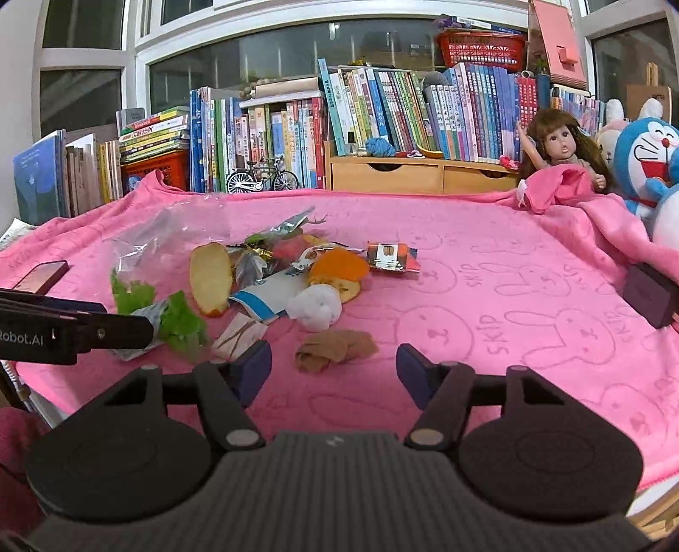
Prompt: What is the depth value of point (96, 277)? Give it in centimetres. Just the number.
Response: 33.4

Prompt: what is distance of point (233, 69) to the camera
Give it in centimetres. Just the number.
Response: 88.0

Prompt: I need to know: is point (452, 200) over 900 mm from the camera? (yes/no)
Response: No.

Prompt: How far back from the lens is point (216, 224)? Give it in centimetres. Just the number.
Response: 32.1

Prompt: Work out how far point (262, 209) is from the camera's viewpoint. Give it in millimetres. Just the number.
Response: 593

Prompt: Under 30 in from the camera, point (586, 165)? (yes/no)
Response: Yes.

